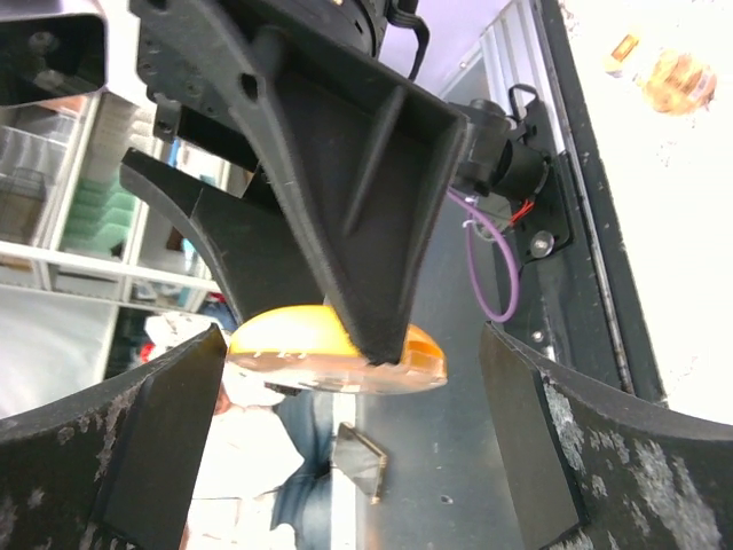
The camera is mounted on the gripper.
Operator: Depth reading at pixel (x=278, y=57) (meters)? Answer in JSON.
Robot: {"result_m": 0.118}
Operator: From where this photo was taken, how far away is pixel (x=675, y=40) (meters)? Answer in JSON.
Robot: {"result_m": 0.411}
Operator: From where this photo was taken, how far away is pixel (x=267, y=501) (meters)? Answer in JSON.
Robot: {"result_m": 0.986}
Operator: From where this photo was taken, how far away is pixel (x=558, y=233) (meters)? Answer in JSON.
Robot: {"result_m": 0.480}
